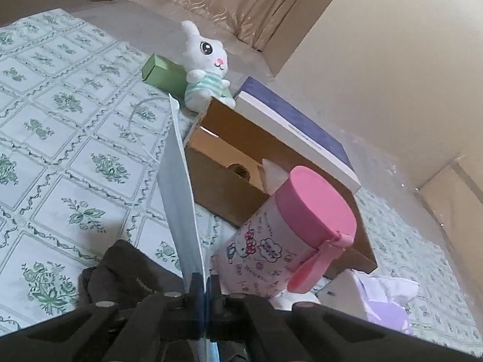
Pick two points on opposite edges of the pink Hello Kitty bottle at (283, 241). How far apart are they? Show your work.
Physical size ≈ 9.1 cm
Edge pixels: (254, 214), (321, 276)
Size in pixels = √((321 - 254)² + (276 - 214)²) = 91 px
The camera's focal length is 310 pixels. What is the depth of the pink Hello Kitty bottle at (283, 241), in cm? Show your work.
Distance = focal length × physical size / size in pixels = 310 × 9.1 / 91 = 31.0 cm
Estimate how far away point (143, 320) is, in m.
0.082
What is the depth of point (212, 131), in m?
0.553
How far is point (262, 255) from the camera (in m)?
0.298
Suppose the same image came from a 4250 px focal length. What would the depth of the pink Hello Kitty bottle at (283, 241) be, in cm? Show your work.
Distance = focal length × physical size / size in pixels = 4250 × 9.1 / 91 = 425.0 cm
